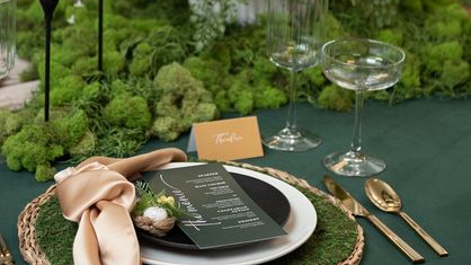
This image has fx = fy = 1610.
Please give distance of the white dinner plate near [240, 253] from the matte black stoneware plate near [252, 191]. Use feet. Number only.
0.4

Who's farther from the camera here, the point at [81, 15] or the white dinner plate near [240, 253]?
point at [81, 15]

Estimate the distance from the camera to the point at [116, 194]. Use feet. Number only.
5.9

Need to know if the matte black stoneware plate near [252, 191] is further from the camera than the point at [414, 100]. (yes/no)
no

